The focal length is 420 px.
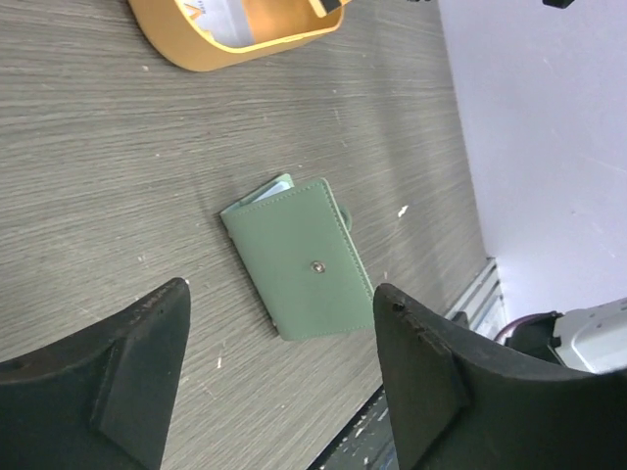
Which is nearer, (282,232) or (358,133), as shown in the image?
(282,232)

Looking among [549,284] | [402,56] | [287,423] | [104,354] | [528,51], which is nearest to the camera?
[104,354]

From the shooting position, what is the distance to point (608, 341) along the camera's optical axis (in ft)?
1.30

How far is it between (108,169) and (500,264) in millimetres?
698

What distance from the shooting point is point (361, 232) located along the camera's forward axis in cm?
42.2

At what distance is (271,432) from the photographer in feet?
0.97

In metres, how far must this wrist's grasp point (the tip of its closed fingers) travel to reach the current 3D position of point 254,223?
0.12

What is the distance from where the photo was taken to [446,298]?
577 millimetres

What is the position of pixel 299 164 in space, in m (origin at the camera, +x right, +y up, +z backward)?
(-0.012, 0.058, -0.354)

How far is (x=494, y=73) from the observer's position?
678mm

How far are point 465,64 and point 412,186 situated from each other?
0.30 metres

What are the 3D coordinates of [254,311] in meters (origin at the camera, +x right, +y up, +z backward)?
(-0.042, -0.054, -0.297)

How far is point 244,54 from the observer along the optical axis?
0.863 ft

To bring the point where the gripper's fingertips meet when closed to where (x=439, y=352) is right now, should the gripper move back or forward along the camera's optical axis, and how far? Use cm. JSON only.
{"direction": "back", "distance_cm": 6.3}

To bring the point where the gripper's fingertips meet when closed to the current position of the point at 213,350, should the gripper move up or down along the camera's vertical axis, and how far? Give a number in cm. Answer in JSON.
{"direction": "down", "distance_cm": 5.4}

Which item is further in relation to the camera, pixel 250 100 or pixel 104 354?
pixel 250 100

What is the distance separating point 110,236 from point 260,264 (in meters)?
0.10

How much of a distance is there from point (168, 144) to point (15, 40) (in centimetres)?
9.0

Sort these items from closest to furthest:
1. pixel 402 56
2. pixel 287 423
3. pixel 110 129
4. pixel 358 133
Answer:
pixel 110 129, pixel 287 423, pixel 358 133, pixel 402 56

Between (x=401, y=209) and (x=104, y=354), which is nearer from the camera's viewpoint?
(x=104, y=354)

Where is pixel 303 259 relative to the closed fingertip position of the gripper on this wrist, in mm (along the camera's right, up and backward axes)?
(5, 3, -114)

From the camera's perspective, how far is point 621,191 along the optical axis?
2.072ft

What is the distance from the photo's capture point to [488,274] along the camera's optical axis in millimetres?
733

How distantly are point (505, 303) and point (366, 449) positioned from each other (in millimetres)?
490

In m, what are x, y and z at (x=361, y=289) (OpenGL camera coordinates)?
(0.028, -0.033, -0.259)

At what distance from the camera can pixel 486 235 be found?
0.75 metres

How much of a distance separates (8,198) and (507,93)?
2.268ft
